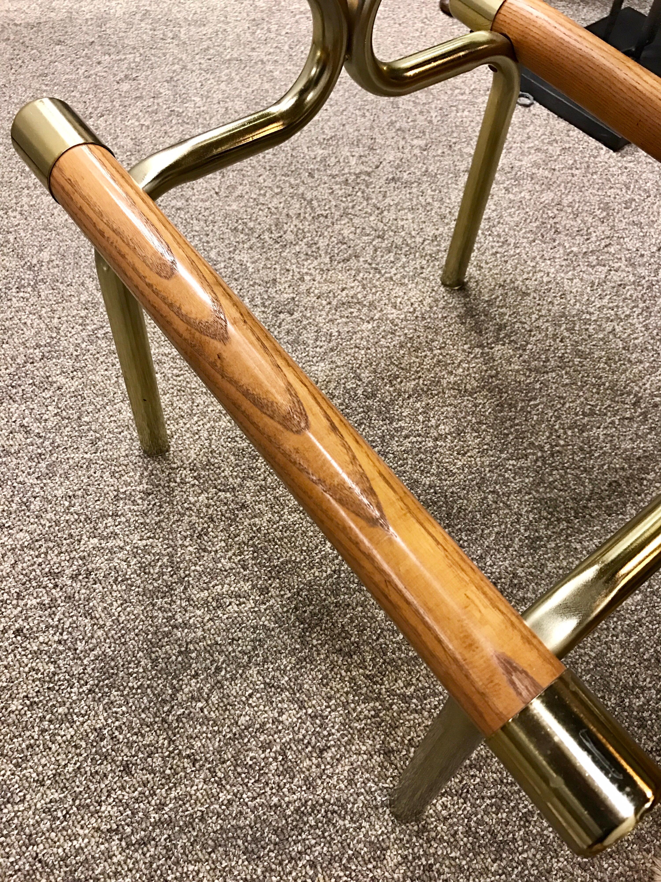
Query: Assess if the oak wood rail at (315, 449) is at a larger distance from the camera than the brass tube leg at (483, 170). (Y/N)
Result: N
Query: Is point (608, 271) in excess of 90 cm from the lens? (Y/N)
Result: Y
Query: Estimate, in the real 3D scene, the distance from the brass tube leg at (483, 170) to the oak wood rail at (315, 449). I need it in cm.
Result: 51.3
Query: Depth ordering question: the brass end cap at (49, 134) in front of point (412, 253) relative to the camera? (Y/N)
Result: Y
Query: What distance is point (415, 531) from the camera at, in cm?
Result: 60.0
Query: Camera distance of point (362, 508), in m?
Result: 0.606
